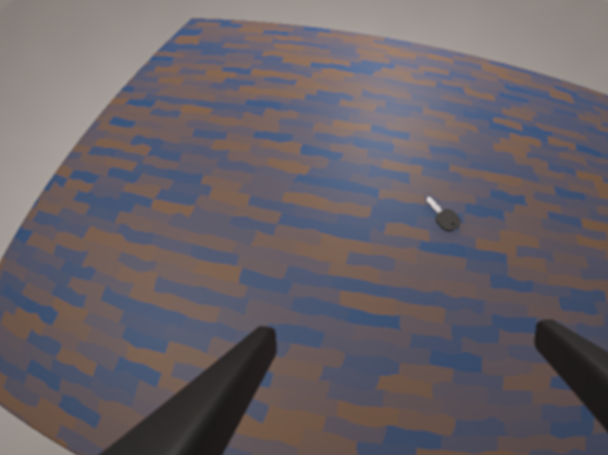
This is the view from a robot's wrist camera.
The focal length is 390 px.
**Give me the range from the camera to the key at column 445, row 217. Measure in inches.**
15.5

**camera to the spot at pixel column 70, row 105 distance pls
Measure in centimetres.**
181.2

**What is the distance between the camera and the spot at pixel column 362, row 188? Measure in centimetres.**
42.3

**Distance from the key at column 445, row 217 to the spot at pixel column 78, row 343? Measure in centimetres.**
40.0

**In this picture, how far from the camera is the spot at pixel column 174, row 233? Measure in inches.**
15.6

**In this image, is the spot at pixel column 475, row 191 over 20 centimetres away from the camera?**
Yes.

